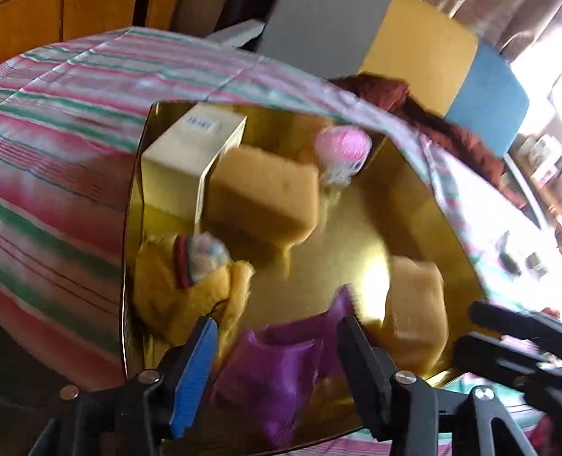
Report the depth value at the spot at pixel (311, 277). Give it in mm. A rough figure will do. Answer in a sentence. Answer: The depth of the spot at pixel (311, 277) is 222 mm.
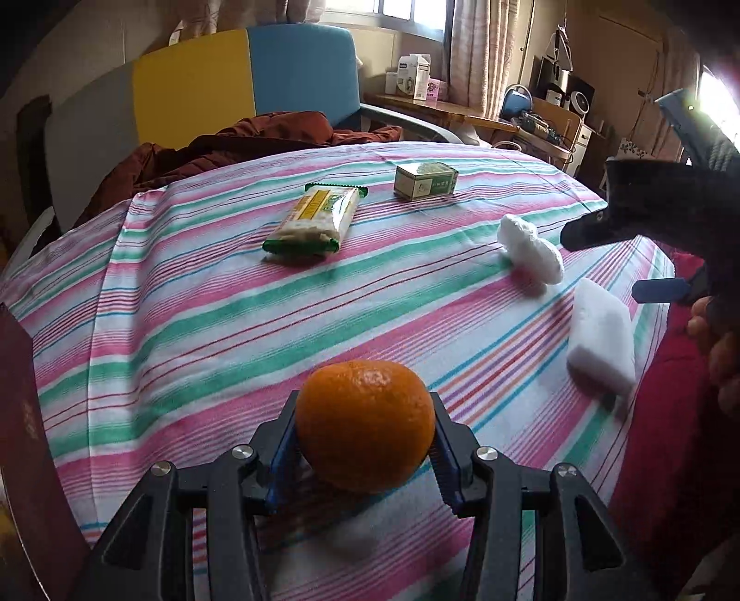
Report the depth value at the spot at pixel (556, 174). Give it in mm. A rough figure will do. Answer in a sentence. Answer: The depth of the spot at pixel (556, 174) is 487 mm.
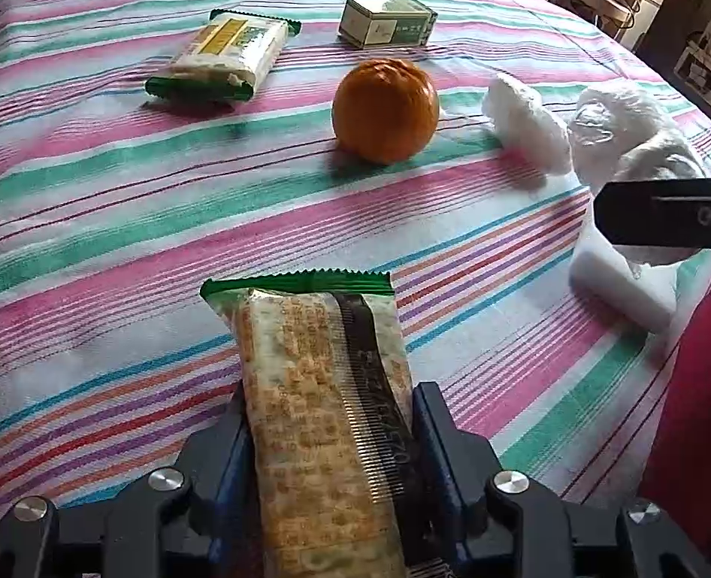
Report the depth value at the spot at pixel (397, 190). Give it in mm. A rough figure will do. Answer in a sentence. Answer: The depth of the spot at pixel (397, 190) is 205 mm.
